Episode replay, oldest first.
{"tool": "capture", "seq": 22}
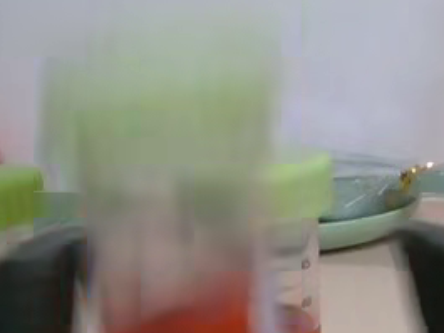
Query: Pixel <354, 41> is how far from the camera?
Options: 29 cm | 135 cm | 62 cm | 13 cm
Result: 62 cm
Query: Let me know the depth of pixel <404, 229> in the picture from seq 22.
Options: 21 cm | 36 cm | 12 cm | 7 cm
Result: 12 cm
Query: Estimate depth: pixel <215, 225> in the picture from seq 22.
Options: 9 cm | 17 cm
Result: 9 cm
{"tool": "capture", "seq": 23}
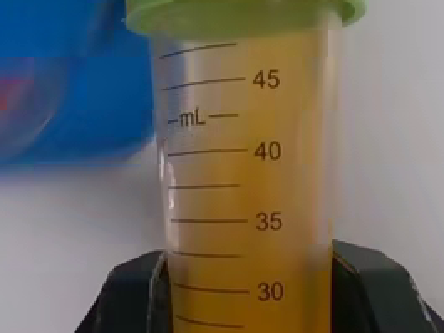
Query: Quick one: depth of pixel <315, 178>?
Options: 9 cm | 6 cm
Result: 9 cm
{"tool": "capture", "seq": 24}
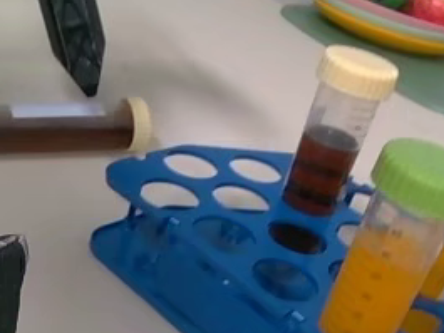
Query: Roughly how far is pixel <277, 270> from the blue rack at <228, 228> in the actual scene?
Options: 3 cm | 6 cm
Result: 3 cm
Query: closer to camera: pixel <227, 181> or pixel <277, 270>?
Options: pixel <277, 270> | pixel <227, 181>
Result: pixel <277, 270>
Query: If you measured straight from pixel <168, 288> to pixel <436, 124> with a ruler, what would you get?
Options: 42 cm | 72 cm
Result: 42 cm
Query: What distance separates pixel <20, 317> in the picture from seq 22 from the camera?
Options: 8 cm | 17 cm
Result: 8 cm
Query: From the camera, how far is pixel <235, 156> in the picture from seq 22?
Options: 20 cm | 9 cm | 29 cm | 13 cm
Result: 9 cm
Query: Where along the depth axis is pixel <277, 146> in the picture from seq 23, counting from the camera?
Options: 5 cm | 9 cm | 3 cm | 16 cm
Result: 9 cm
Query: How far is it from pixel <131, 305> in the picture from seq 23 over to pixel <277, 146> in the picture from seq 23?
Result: 3 cm
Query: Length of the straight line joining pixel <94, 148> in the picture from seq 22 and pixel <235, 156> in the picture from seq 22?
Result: 2 cm
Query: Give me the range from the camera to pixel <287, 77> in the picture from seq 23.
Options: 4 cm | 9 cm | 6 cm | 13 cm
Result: 9 cm
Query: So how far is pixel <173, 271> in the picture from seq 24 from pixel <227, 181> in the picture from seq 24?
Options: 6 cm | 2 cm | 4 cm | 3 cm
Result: 6 cm
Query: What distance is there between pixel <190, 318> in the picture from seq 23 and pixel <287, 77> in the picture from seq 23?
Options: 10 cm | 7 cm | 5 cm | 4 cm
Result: 4 cm
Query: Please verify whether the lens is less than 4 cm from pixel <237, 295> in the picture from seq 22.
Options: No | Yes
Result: No
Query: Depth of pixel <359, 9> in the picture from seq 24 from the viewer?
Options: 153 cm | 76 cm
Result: 76 cm
